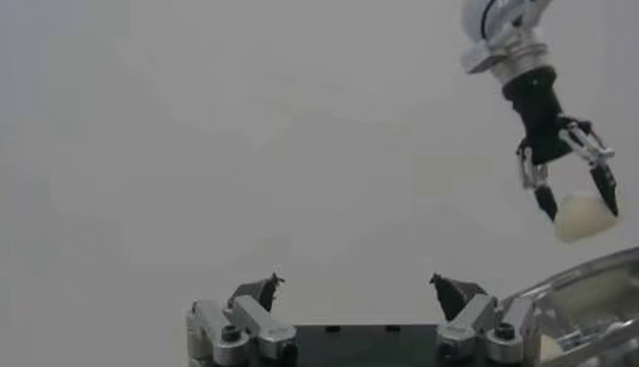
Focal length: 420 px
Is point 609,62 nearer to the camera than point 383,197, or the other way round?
In this photo, of point 383,197 and point 609,62, the one closer to the camera is point 383,197.
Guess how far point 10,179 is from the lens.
Point 10,179 sits 27.9 inches from the camera.
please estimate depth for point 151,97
The estimated depth of point 151,97 from the camera is 30.3 inches.
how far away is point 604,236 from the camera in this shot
Looking through the camera, point 604,236 is about 32.6 inches away.
